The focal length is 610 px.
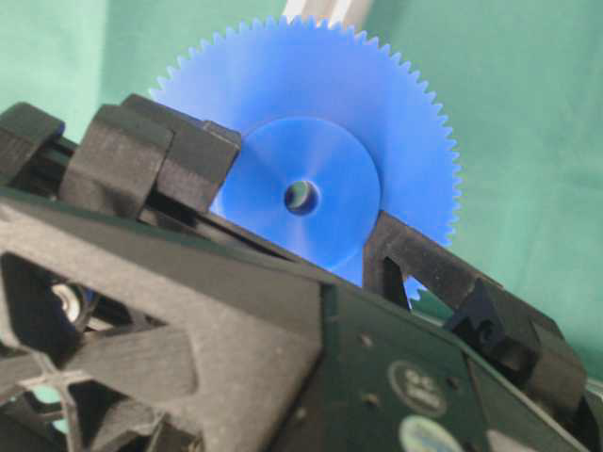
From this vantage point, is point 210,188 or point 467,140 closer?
point 210,188

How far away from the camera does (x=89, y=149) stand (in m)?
0.113

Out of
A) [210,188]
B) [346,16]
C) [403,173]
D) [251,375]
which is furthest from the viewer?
[346,16]

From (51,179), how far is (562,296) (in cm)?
27.2

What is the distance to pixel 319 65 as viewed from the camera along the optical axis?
16.7 cm

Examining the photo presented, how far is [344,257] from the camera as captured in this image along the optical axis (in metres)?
0.177

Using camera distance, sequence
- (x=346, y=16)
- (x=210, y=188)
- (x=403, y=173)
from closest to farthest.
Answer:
(x=210, y=188)
(x=403, y=173)
(x=346, y=16)

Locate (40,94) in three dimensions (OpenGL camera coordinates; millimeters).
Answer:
(-120, 65, -284)

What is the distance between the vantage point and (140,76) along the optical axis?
0.924ft

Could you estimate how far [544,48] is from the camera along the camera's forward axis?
279 millimetres

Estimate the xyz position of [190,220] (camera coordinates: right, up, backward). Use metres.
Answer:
(-0.023, 0.003, -0.129)

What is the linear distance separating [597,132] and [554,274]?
0.239ft

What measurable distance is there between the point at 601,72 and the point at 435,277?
7.16 inches

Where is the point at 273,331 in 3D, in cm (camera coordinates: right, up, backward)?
(-0.3, -1.4, -8.7)

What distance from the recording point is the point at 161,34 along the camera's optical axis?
0.276 m

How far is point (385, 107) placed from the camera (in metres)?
0.169

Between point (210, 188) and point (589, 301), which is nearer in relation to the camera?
point (210, 188)

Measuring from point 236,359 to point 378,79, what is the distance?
0.105 meters

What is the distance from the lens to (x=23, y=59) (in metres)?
0.279

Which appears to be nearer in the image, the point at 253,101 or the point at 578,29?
the point at 253,101

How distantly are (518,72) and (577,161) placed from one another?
0.053 meters

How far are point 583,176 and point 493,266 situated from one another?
61 millimetres

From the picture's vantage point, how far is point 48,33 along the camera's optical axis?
0.276 m
